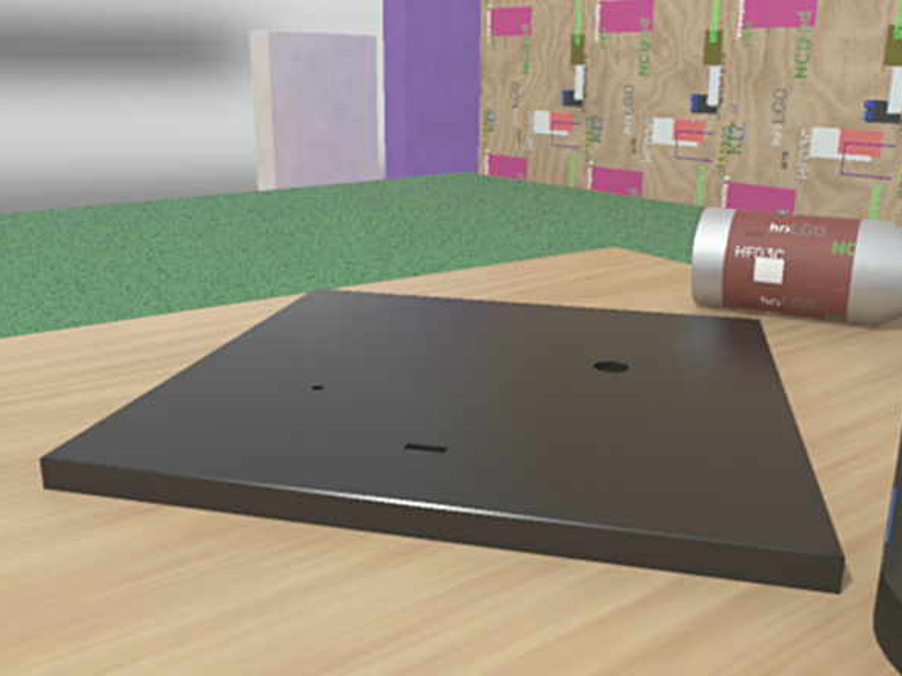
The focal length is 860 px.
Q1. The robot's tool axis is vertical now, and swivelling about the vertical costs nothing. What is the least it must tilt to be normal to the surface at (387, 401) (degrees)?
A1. 0

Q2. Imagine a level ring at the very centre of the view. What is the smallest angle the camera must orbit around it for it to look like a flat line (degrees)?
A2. 18

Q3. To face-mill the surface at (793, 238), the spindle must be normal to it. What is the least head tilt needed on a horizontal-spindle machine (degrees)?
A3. 42

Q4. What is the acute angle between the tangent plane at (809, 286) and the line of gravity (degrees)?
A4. 10

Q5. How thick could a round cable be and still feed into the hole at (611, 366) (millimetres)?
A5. 14

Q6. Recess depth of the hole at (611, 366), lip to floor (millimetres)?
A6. 4

